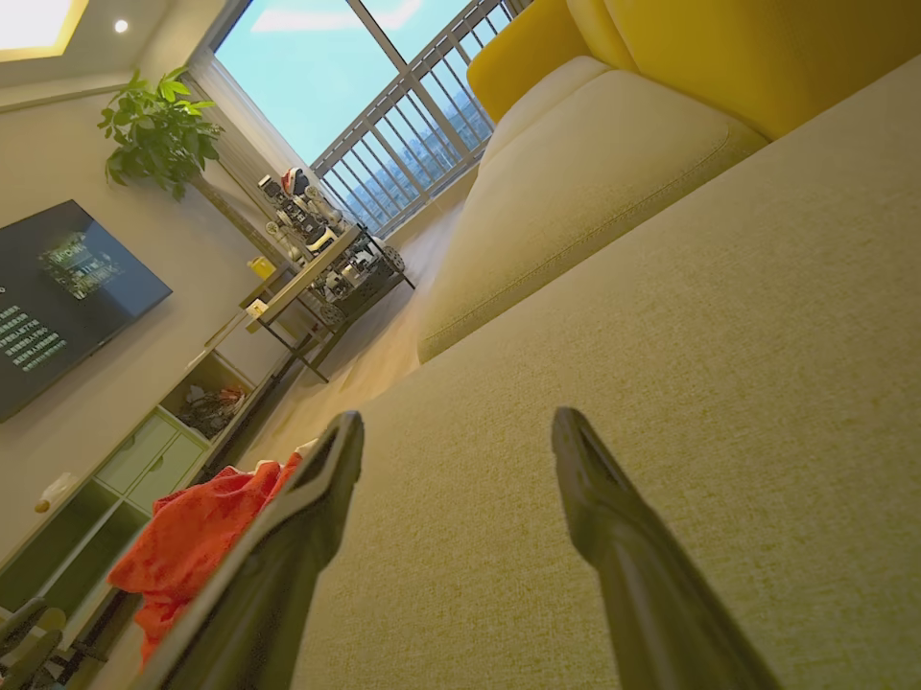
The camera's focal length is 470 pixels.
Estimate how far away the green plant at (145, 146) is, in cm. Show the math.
Physical span ≈ 74.8 cm
Edge pixels: (113, 181), (190, 100)
Span in pixels = √((190 − 113)² + (181 − 100)²) = 112 px
Depth = focal length × physical span ÷ span in pixels = 470 × 74.8 ÷ 112 = 313.9 cm
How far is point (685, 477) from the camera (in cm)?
20.7
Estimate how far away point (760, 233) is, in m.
0.286
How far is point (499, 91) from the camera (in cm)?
258.4
